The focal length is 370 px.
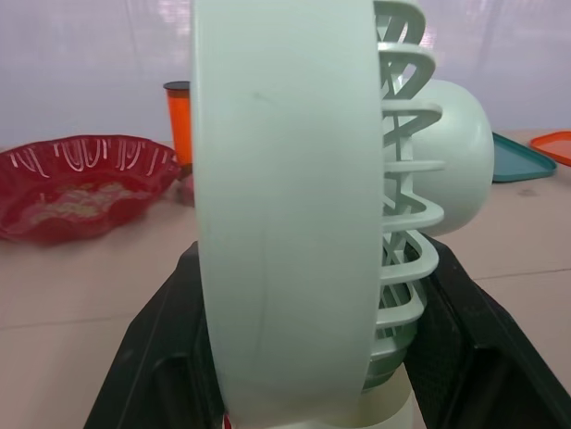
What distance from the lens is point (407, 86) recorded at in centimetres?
7.0

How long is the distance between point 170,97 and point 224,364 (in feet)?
1.367

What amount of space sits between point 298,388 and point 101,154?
49.9 centimetres

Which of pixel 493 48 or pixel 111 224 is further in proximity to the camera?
pixel 493 48

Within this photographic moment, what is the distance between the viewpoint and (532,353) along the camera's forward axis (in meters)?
0.060

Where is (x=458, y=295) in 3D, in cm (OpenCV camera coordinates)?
(3.1, 1.4, 6.3)

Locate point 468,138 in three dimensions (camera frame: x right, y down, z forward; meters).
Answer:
(0.046, -0.019, 0.089)

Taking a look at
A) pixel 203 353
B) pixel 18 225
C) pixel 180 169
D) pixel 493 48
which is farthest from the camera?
pixel 493 48

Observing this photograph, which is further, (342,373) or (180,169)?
(180,169)

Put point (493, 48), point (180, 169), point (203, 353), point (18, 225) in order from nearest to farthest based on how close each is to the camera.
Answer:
point (203, 353) < point (18, 225) < point (180, 169) < point (493, 48)

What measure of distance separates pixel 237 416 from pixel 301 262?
0.033 metres

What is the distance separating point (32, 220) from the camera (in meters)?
0.385

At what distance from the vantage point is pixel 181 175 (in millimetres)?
465

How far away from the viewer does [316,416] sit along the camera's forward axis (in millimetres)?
67

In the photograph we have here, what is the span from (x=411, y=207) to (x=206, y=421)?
0.054m

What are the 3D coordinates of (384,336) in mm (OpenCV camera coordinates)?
(19, 23, 68)

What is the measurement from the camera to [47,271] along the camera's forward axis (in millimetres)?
319

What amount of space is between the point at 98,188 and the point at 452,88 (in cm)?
44.3

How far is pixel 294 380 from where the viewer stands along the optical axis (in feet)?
0.198

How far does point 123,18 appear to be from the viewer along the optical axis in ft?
2.069

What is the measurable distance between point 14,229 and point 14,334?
120mm

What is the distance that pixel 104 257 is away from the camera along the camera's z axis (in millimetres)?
338

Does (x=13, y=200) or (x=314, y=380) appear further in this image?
(x=13, y=200)
